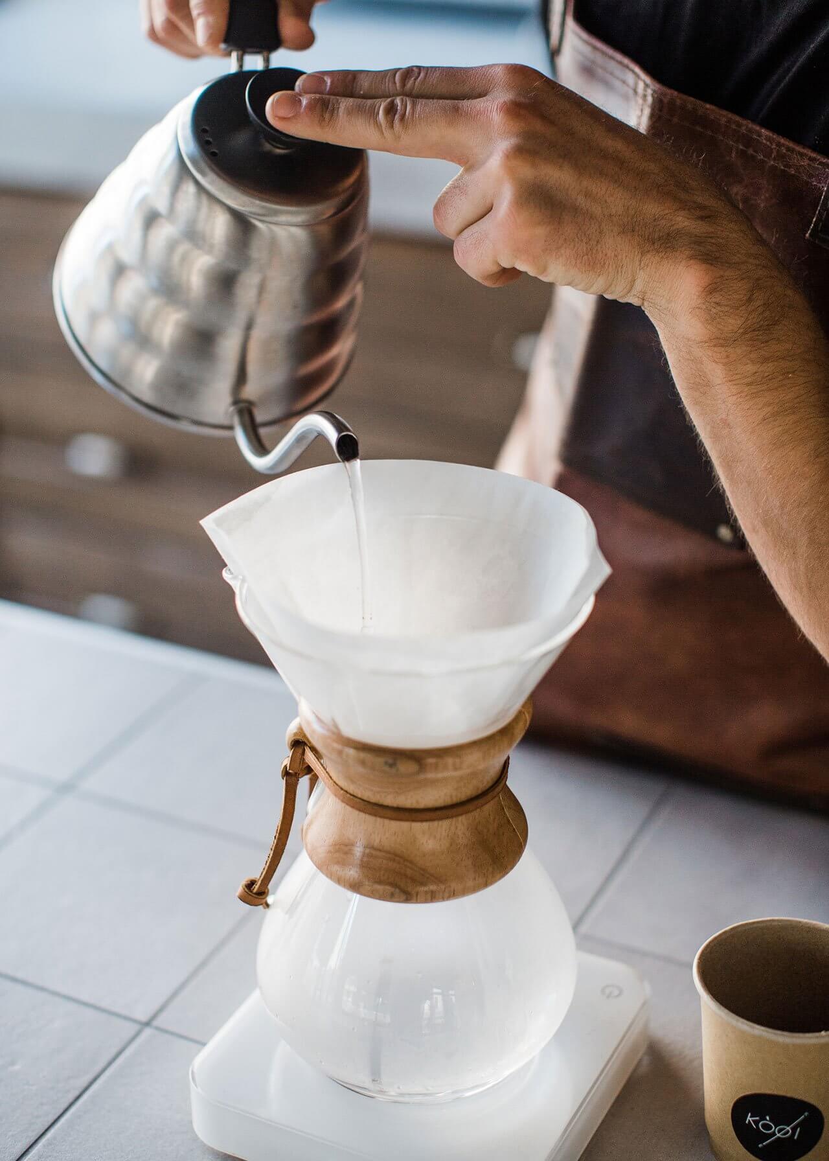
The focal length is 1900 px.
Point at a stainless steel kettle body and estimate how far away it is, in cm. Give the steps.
Position in the image: (217, 268)
Opposite edges: (168, 422), (283, 70)
Size in the image = √((283 − 168)² + (422 − 70)²) = 370 px
True size ≈ 15.7 cm
Depth = focal length × true size ÷ size in the image = 1900 × 15.7 ÷ 370 = 80.6 cm
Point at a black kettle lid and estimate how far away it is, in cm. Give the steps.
Position in the image: (263, 143)
Opposite edges: (199, 94), (332, 188)
Size in the image = √((332 − 199)² + (188 − 94)²) = 163 px
True size ≈ 6.5 cm
Depth = focal length × true size ÷ size in the image = 1900 × 6.5 ÷ 163 = 75.8 cm
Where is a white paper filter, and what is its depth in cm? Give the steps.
Position in the image: (425, 592)
Opposite edges: (234, 578), (589, 606)
Size in the image = √((589 − 234)² + (606 − 578)²) = 356 px
True size ≈ 12.9 cm
Depth = focal length × true size ÷ size in the image = 1900 × 12.9 ÷ 356 = 68.8 cm
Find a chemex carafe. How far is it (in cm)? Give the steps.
Position in the image: (412, 768)
Opposite edges: (407, 460), (418, 1099)
Size in the image = √((418 − 407)² + (1099 − 460)²) = 639 px
True size ≈ 23.3 cm
Depth = focal length × true size ÷ size in the image = 1900 × 23.3 ÷ 639 = 69.3 cm
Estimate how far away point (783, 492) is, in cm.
76.9
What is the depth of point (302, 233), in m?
0.779
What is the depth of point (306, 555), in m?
0.697
